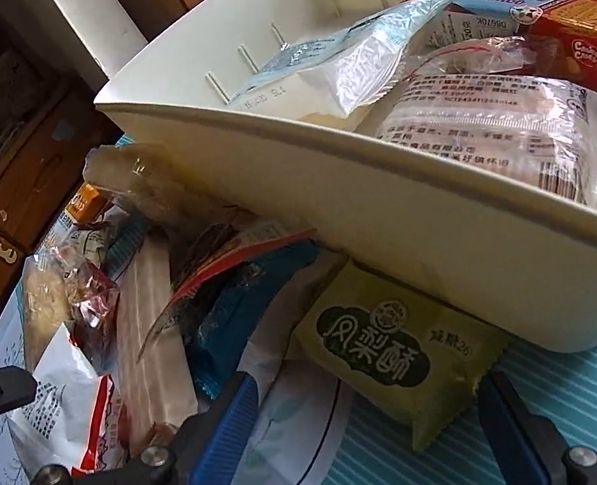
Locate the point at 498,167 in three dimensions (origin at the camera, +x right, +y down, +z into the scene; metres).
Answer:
(0.064, -0.026, 0.114)

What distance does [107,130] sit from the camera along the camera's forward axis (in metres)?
0.78

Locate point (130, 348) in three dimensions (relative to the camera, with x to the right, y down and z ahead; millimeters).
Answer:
(-86, 51, 178)

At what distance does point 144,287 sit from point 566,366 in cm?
19.0

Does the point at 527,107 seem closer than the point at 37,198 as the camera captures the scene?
Yes

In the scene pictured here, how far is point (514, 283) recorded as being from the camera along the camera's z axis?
82 millimetres

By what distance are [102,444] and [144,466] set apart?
0.09 meters

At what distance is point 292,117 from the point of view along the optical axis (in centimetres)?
17.1

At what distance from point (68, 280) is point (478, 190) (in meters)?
0.24

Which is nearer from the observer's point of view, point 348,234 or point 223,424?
point 223,424

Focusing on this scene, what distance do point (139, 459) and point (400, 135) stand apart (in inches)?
5.32

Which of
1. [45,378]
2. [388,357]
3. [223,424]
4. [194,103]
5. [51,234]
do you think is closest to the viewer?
[223,424]

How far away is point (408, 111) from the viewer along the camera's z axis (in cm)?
14.9

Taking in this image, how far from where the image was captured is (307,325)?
14.1 centimetres

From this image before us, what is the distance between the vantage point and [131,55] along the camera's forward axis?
1.867 feet

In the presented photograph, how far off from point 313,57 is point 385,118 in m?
0.09

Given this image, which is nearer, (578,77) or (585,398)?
(585,398)

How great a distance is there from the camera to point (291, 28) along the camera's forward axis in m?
0.32

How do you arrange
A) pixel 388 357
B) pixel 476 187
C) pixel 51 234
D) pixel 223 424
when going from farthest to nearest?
pixel 51 234
pixel 388 357
pixel 223 424
pixel 476 187

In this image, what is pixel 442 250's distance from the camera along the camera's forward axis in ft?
0.30

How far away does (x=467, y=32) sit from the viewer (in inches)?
7.82

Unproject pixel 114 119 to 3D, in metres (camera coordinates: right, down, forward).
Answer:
(-0.120, -0.079, 0.221)

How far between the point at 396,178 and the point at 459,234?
0.062 ft
